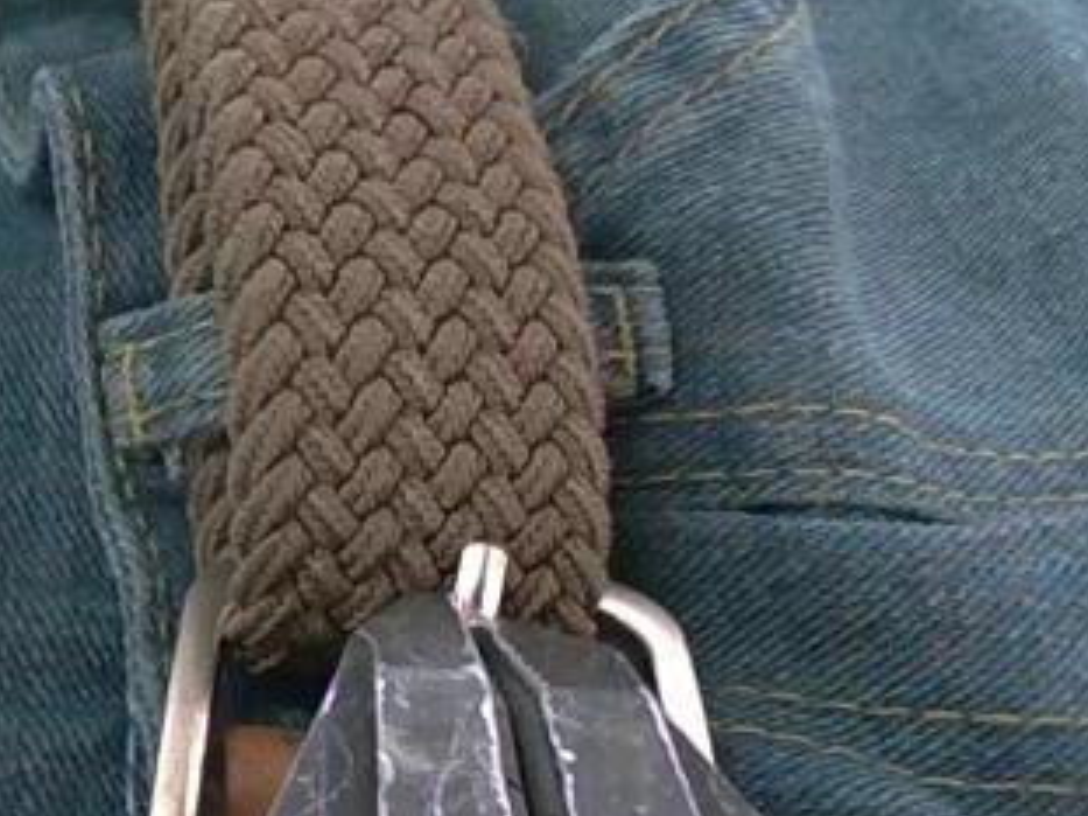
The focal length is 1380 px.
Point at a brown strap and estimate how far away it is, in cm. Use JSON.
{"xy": [362, 194], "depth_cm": 10.4}
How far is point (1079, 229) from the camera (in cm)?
14.6
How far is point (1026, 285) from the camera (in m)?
0.139
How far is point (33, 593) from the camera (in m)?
0.118
